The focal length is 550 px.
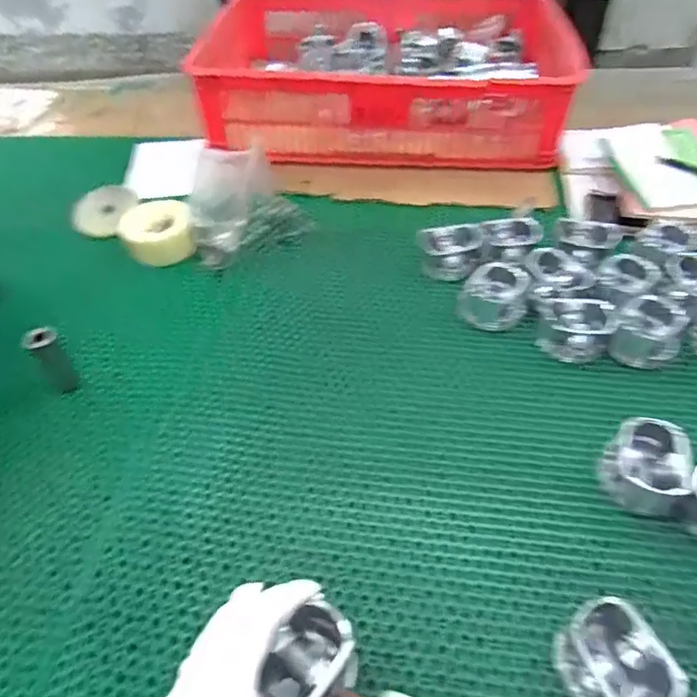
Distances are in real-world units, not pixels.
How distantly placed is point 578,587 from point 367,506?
0.19m

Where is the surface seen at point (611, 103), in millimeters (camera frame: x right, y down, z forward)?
(596, -553, 1233)

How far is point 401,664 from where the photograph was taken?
16.49 inches

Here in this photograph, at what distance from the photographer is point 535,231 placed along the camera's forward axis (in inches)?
28.06

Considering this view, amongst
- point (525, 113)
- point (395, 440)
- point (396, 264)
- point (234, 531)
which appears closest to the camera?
point (234, 531)

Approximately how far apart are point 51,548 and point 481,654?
38.2 cm

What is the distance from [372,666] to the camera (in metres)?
0.42

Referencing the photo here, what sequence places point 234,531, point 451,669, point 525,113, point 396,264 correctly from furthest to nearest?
point 525,113, point 396,264, point 234,531, point 451,669

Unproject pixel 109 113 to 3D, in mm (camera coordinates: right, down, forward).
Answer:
(-477, -470, 1118)

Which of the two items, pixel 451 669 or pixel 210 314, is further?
pixel 210 314

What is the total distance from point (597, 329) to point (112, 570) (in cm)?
53.3

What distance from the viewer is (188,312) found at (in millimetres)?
700

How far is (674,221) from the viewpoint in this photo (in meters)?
0.72

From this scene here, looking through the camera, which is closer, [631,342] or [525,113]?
[631,342]

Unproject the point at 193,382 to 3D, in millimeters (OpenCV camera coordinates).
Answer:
(-175, 39, 625)

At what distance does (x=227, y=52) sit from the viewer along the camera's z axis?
1.05 meters

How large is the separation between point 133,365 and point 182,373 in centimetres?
6.1

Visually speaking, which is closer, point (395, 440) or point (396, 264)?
point (395, 440)

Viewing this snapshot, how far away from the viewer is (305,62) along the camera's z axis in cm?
106.9

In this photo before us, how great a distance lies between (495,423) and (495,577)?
16.2 cm

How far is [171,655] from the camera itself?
0.43m

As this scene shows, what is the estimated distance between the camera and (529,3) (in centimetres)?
104.3

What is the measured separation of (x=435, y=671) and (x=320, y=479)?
19.3cm
